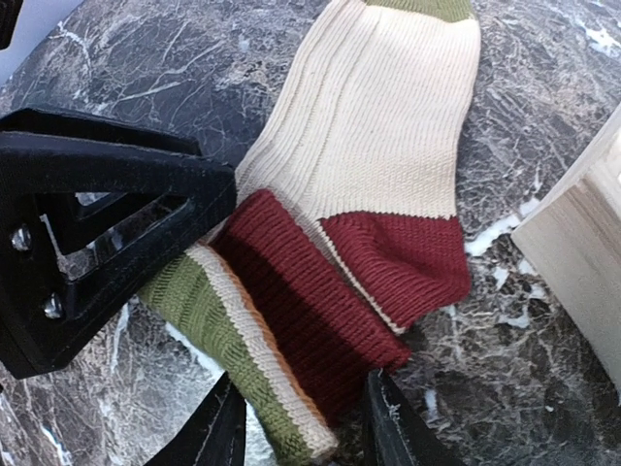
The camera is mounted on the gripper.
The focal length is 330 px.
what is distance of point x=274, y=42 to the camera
0.152 m
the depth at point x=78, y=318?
0.069 m
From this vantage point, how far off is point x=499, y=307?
0.098 m
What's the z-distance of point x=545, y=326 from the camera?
0.091 m
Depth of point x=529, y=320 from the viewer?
0.094 m
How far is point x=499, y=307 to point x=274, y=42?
0.157 m
